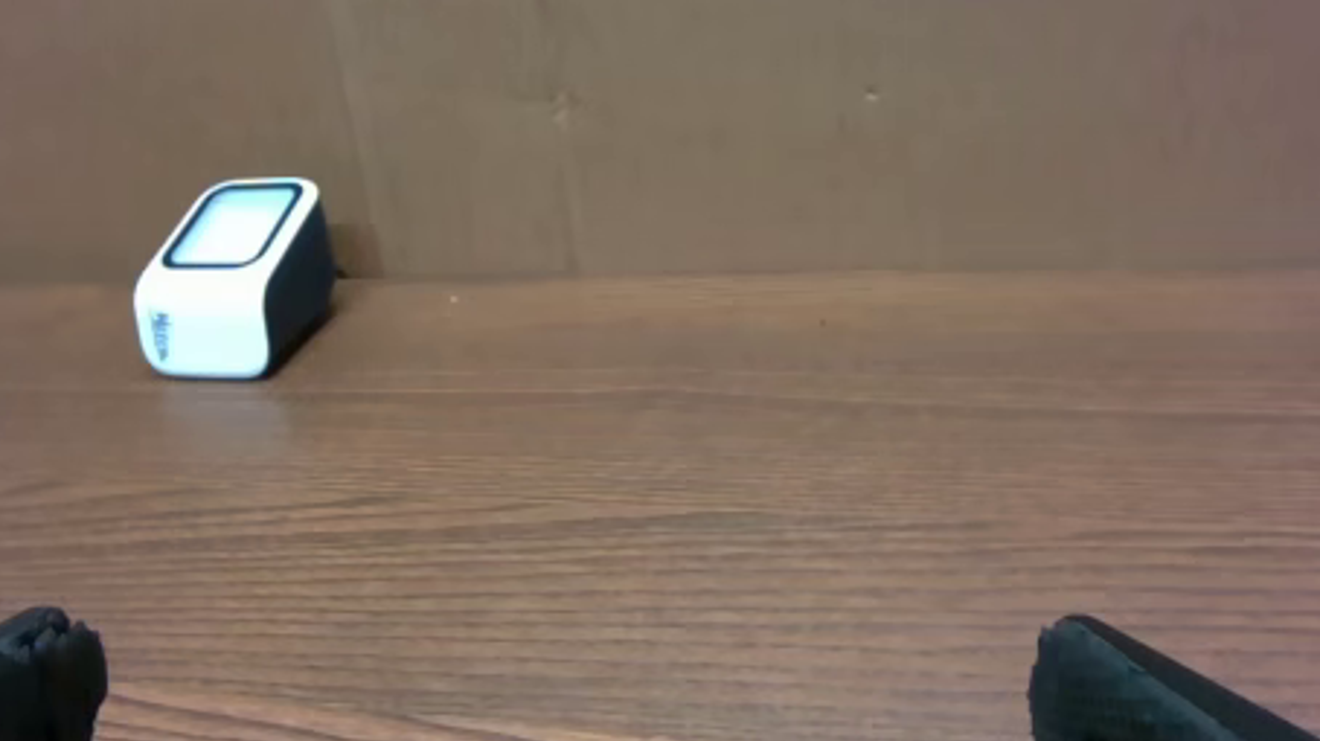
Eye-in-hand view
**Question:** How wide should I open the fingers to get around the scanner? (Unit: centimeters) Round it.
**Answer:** 12

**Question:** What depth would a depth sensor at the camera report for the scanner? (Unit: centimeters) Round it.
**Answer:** 55

